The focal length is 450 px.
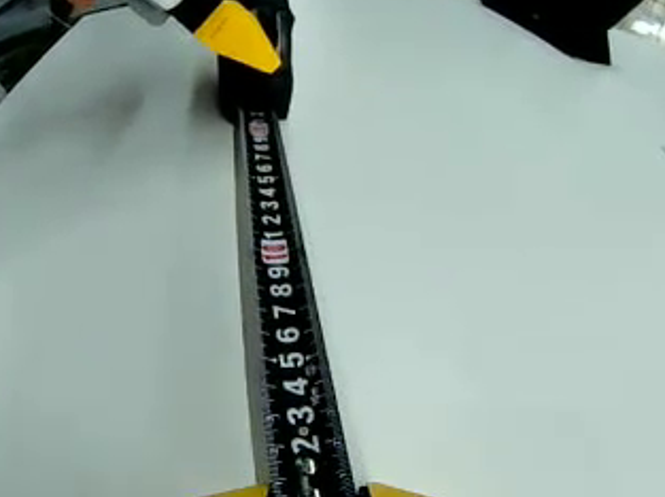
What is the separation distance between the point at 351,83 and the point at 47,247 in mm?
226

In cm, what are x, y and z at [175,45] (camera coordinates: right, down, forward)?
(-14.9, -19.7, 38.3)

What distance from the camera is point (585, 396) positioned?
0.147m

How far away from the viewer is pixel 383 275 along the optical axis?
18.3 cm

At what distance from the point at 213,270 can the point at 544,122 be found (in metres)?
0.248

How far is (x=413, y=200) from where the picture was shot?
216mm

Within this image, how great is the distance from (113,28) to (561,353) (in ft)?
1.785

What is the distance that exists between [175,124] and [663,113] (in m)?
0.440

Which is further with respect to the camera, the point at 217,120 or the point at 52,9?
the point at 52,9

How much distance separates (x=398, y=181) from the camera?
0.740 feet

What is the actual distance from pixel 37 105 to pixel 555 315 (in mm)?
381

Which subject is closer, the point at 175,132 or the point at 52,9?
the point at 175,132

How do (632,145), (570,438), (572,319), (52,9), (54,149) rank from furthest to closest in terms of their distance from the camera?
(52,9)
(632,145)
(54,149)
(572,319)
(570,438)

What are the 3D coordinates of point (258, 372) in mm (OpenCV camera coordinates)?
(-25, 41, 145)

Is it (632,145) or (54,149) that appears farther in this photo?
(632,145)

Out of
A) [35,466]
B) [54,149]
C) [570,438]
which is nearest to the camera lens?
[35,466]

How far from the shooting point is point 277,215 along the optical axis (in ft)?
0.631

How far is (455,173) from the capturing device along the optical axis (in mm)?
234

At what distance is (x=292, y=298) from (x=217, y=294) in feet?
0.106

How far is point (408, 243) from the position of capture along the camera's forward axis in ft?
0.643

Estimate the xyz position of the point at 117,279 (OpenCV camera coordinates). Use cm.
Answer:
(-9.0, 1.2, 17.3)

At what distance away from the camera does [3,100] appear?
30.8 centimetres

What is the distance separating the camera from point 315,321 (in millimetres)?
155
